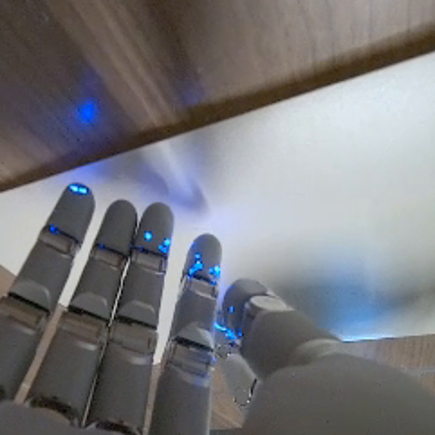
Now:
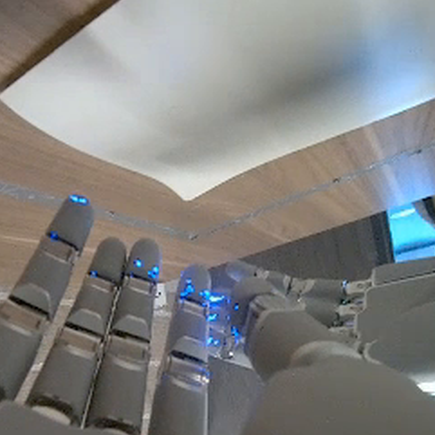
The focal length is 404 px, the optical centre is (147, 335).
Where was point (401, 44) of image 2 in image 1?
[352, 287]
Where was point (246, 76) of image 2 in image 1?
hidden
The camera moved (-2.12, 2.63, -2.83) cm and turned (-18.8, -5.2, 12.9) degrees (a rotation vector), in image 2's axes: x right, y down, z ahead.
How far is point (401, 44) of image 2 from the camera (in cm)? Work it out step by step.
Same point in image 1: (352, 287)
Lens distortion: small, but non-square pixels can throw off triangulation
Depth: about 25.0 cm
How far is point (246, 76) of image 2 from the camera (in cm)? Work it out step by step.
Same point in image 1: hidden, so can't triangulate
Depth: about 25.3 cm
